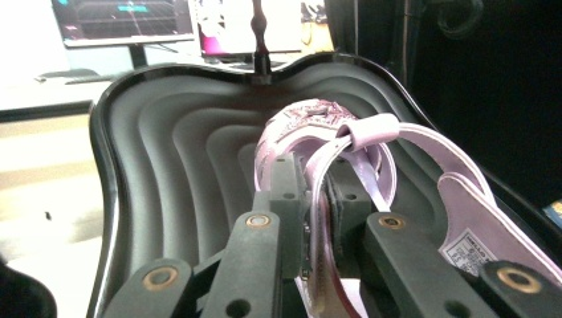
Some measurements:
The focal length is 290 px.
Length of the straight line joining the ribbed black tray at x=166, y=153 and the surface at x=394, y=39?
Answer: 1.812 m
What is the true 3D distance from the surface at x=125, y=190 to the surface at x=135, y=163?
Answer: 0.022 m
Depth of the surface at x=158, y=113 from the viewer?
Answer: 0.226 m
